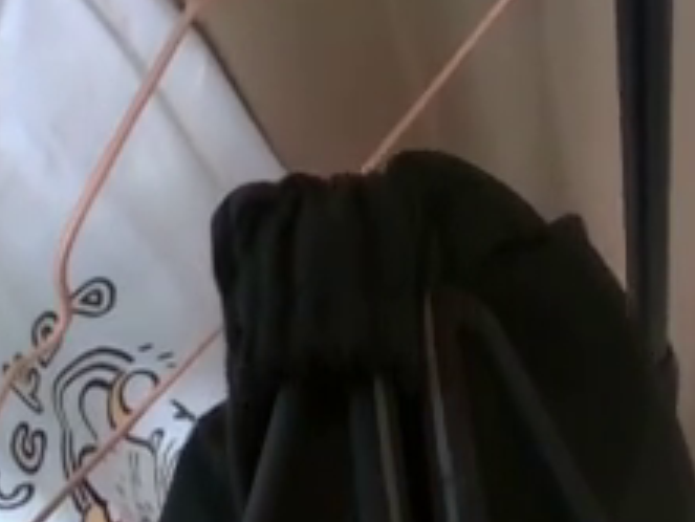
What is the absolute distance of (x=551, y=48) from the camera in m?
0.650

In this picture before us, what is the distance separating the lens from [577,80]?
669 mm

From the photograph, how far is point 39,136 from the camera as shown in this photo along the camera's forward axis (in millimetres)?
550

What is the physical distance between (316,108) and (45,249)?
0.212m

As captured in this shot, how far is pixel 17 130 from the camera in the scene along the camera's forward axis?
0.538m

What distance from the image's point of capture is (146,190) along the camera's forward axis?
62.3 centimetres

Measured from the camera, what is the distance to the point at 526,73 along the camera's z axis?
2.237ft

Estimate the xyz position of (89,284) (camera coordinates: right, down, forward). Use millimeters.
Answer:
(-160, 15, 628)

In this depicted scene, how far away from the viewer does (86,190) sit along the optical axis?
58.3 cm

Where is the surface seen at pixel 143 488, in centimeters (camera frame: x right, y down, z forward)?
(-15.0, 16.7, 73.1)

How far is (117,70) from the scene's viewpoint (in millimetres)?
580

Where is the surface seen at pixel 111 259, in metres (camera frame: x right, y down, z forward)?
(-0.145, 0.000, 0.625)

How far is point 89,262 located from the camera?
2.024ft
